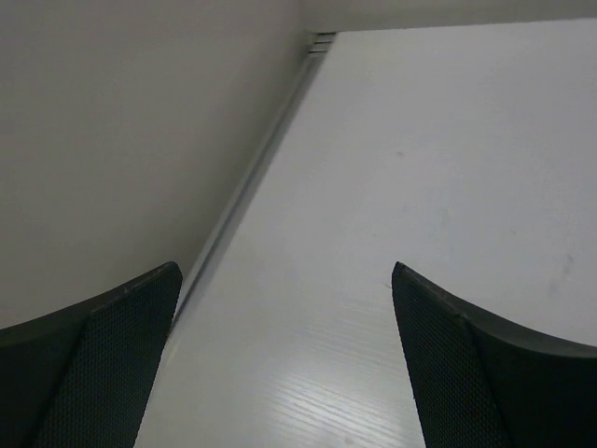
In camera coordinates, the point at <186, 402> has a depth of 308 millimeters.
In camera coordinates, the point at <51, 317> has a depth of 87 millimeters.
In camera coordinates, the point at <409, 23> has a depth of 590 millimeters.
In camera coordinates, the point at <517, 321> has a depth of 283 millimeters.
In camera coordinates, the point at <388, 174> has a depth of 404 millimeters.
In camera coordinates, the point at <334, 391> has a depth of 285 millimeters.
